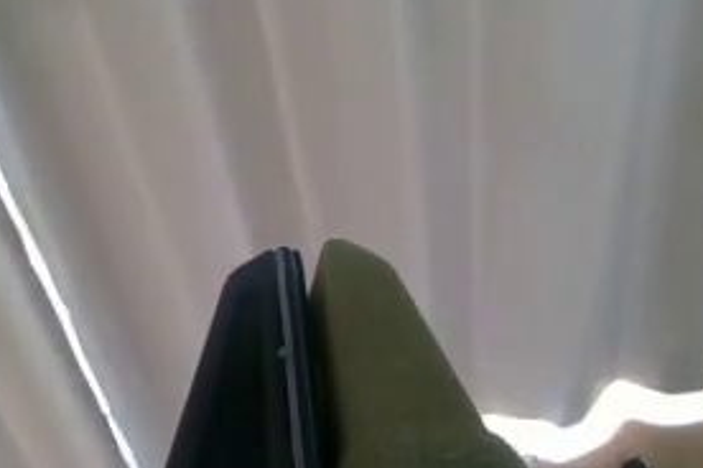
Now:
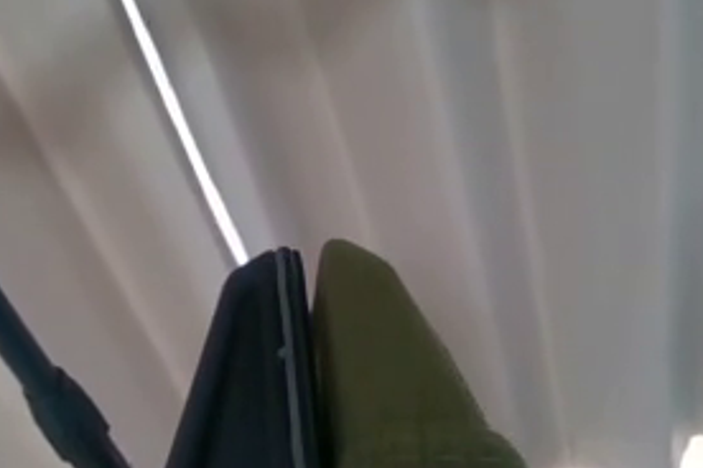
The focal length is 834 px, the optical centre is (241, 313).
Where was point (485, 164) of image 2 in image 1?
[241, 105]
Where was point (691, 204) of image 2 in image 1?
[445, 168]
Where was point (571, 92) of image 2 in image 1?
[321, 41]
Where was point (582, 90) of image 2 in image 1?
[331, 39]
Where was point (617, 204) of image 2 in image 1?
[374, 160]
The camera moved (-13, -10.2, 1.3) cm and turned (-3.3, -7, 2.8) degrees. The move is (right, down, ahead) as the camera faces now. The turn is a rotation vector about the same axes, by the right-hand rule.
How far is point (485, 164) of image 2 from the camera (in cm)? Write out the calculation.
In image 1: (241, 105)
Lens distortion: small
Corrected for the turn = (241, 105) rotated by (3.3, 7, -2.8) degrees = (333, 49)
Shift in x = 333 - 485 = -152 px
Pixels from centre = 333 - 241 = 92 px
Depth = (focal length · move right - pixels from centre · move ahead) / shift = (834 · (-13) - 92 · 1.3) / (-152) = (-10842 - 119.6) / (-152) = -10961.6 / (-152) = 72.1 cm
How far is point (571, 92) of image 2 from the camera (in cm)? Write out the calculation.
In image 1: (321, 41)
Lens distortion: small
Corrected for the turn = (321, 41) rotated by (3.3, 7, -2.8) degrees = (413, -25)
Shift in x = 413 - 571 = -158 px
Pixels from centre = 413 - 241 = 172 px
Depth = (focal length · move right - pixels from centre · move ahead) / shift = (834 · (-13) - 172 · 1.3) / (-158) = (-10842 - 223.6) / (-158) = -11065.6 / (-158) = 70.0 cm
